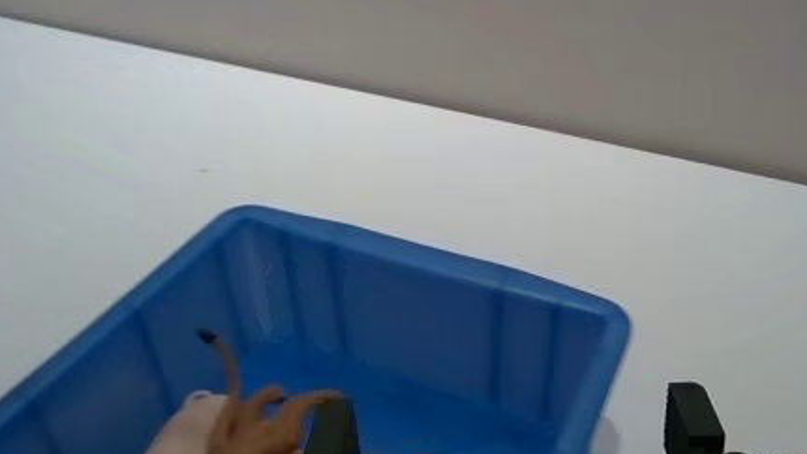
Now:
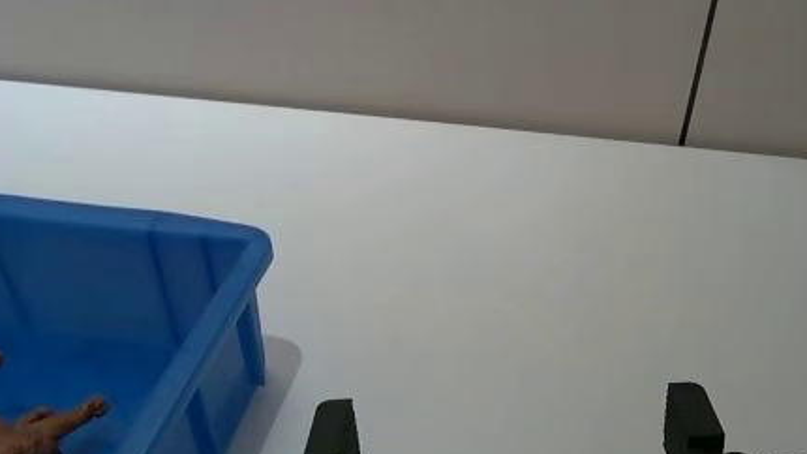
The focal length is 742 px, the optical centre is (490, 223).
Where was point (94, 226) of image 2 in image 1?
[443, 274]
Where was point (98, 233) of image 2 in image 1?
[444, 282]
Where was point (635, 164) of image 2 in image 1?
out of view
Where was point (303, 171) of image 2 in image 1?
[601, 213]
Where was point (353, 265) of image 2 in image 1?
[666, 334]
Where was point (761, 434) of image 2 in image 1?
out of view
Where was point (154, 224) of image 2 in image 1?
[505, 282]
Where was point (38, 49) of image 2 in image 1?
[340, 53]
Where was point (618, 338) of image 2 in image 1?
out of view
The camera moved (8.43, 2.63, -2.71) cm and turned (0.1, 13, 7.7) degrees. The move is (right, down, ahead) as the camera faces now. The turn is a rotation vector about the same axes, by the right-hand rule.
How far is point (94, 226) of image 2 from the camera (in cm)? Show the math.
In image 1: (443, 274)
Lens distortion: small
Without the rotation = (443, 274) rotated by (-0.1, -13, -7.7) degrees = (277, 295)
Parallax in x = 277 - 94 = 183 px
Pixels from centre = 277 - 490 = -213 px
Depth = (focal length * move right - pixels from centre * move ahead) / parallax = (742 * 8.43 - (-213) * (-2.71)) / 183 = (6255.06 - 577.23) / 183 = 5677.83 / 183 = 31.0 cm
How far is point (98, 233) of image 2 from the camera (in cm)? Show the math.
In image 1: (444, 282)
Lens distortion: small
Without the rotation = (444, 282) rotated by (-0.1, -13, -7.7) degrees = (279, 303)
Parallax in x = 279 - 98 = 181 px
Pixels from centre = 279 - 490 = -211 px
Depth = (focal length * move right - pixels from centre * move ahead) / parallax = (742 * 8.43 - (-211) * (-2.71)) / 181 = (6255.06 - 571.81) / 181 = 5683.25 / 181 = 31.4 cm
